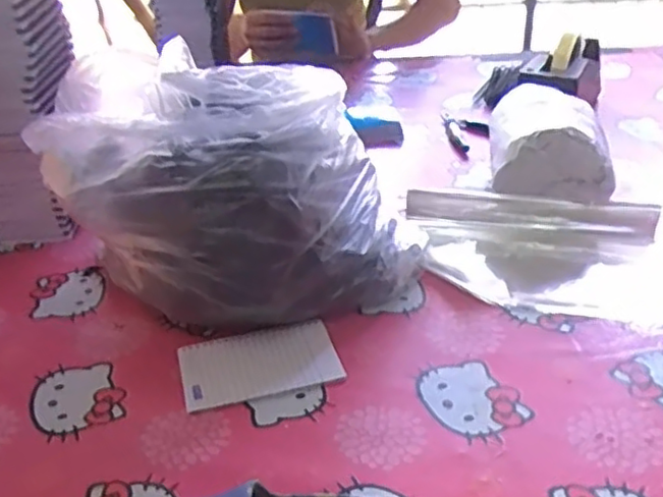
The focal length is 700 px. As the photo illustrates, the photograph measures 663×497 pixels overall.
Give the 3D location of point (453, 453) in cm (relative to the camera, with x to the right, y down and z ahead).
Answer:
(8.8, 14.8, 51.1)

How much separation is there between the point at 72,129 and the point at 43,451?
0.268 meters

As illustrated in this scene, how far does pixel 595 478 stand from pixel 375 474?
0.150 m

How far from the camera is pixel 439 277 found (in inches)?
27.26

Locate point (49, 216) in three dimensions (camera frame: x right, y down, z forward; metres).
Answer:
(-0.316, -0.036, 0.769)

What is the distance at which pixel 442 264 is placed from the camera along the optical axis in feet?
2.273

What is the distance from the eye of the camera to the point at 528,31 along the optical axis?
1831mm

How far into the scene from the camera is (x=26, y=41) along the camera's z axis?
68.3cm

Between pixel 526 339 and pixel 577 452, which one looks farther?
pixel 526 339

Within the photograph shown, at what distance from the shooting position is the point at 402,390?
0.564 metres

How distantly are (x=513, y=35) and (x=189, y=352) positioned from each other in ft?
5.058

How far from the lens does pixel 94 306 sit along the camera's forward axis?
2.242 ft

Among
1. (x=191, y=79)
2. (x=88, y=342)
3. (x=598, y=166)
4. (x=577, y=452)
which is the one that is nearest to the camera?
(x=577, y=452)

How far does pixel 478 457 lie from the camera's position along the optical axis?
1.670 feet

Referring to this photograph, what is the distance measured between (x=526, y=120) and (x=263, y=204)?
0.367 metres

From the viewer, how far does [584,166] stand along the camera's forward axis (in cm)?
73.0

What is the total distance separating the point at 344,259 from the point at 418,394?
0.437 feet

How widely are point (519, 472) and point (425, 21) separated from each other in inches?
42.07

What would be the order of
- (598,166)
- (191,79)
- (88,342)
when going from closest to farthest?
(191,79)
(88,342)
(598,166)

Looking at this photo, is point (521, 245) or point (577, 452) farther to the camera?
point (521, 245)

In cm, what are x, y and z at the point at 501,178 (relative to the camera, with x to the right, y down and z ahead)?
(17.8, -7.3, 74.7)

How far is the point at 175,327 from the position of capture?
2.119 feet

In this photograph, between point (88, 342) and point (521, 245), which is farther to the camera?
point (521, 245)
